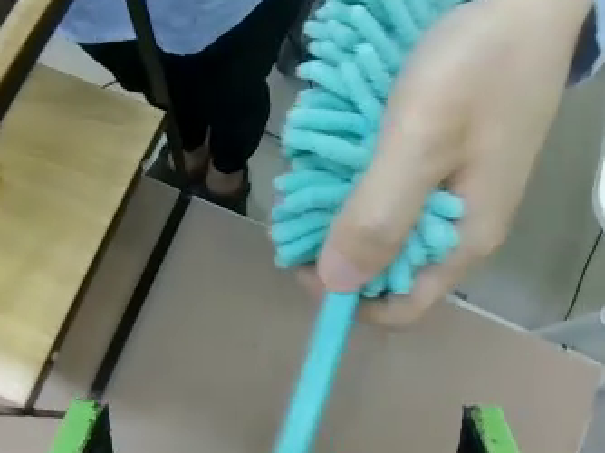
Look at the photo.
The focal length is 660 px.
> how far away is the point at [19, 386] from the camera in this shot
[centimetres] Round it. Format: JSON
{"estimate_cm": 34}
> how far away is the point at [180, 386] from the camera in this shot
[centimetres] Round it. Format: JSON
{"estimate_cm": 50}
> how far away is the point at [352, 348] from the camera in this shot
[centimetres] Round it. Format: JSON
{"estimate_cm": 52}
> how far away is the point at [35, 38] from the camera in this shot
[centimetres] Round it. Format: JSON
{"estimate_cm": 21}
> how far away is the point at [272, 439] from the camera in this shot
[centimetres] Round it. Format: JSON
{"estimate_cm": 50}
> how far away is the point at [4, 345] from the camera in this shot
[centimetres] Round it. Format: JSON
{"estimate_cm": 35}
